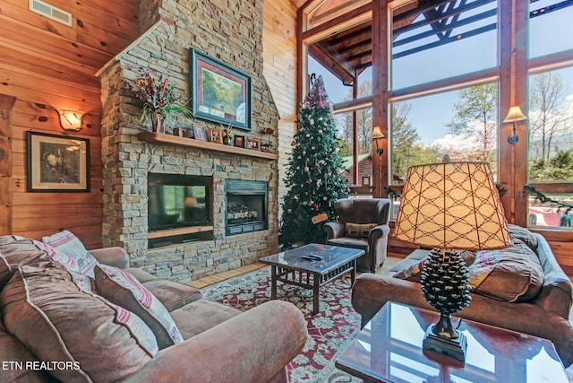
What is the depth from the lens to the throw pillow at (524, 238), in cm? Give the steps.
Opposite edges: (508, 228), (537, 243)
True size across the view ≈ 27.7 cm
Size in the image = √((537 − 508)² + (243 − 228)²) = 33 px
Focal length ≈ 270 px
Depth = focal length × true size / size in the image = 270 × 27.7 / 33 = 226.6 cm
